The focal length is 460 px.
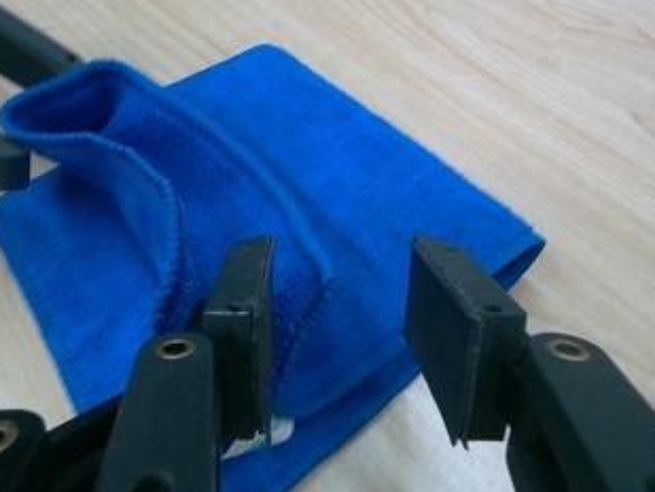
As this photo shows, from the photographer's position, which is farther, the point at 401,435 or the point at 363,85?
the point at 363,85

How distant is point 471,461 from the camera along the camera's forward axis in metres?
0.133

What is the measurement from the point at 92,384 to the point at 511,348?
108 mm

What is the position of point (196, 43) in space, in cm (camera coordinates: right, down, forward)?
(-7.3, -11.2, 24.9)

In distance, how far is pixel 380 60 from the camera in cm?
23.2

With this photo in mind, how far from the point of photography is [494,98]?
8.37 inches

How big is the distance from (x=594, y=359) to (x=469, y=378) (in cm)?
1.7

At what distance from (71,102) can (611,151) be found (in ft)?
0.664

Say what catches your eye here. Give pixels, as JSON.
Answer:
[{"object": "small white label", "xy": [280, 429]}]

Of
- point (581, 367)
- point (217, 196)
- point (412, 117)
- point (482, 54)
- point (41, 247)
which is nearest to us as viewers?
point (581, 367)

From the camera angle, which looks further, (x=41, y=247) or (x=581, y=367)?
(x=41, y=247)

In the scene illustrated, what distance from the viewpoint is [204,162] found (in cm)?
13.6

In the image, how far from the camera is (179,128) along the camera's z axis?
13.8cm

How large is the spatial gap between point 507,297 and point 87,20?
298 millimetres

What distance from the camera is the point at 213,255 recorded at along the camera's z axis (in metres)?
0.127

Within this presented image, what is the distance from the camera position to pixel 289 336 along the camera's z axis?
99 mm

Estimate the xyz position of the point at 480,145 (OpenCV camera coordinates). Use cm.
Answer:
(6.4, -4.3, 19.7)

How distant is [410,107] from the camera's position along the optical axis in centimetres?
21.2
